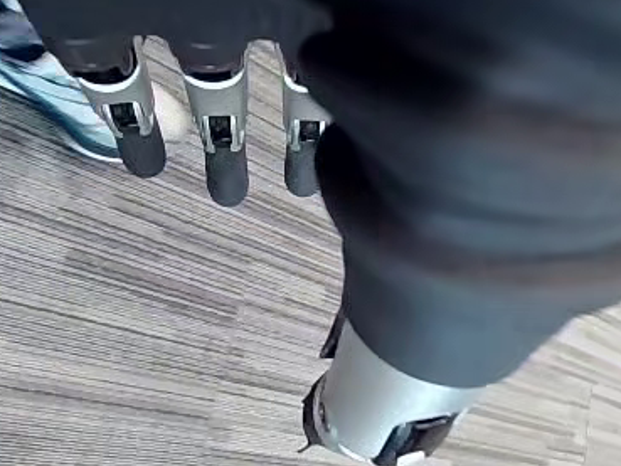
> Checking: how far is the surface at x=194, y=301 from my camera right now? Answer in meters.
Around 0.669m.
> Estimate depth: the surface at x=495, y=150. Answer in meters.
Approximately 0.066m.
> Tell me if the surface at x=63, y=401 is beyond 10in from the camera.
Yes.
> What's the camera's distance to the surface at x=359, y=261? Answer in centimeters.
The surface at x=359, y=261 sits about 9.4cm away.
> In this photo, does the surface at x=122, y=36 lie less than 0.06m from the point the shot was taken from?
No.
